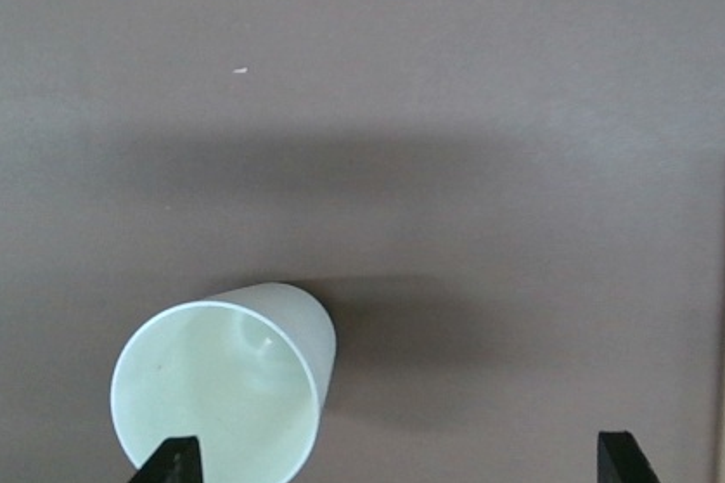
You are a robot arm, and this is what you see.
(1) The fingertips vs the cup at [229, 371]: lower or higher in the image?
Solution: lower
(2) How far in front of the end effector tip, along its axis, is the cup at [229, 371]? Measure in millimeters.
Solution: 145 millimeters
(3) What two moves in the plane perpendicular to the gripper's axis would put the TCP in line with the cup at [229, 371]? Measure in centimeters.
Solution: 8.8 centimeters left, 3.6 centimeters down
